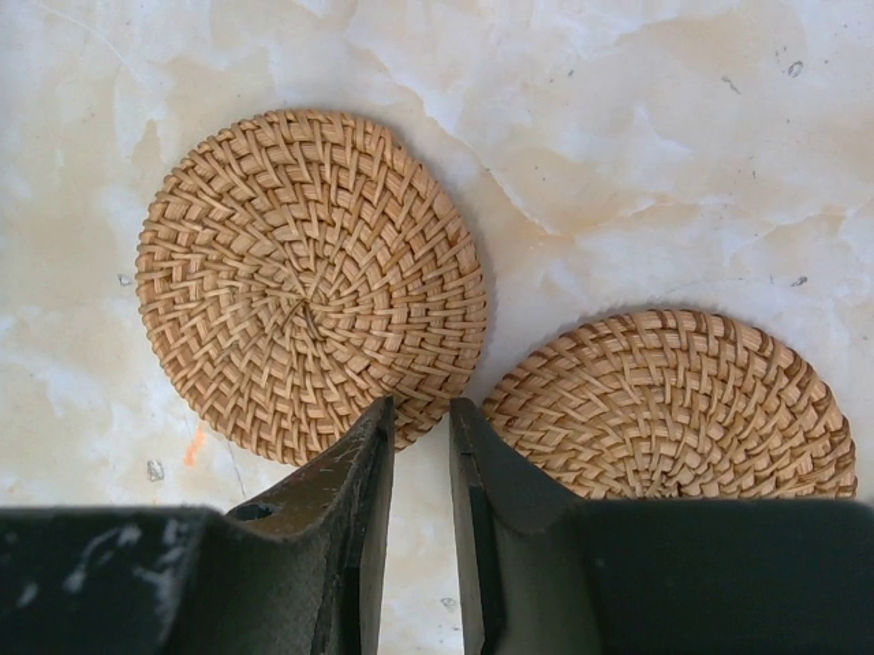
The left/right displacement of the tan woven round coaster at [310, 287] relative to the tool tip is 3.0 centimeters left.
Moving straight along its axis, the tool tip reaches the level of the tan woven round coaster at [310, 287] after 2.2 centimeters.
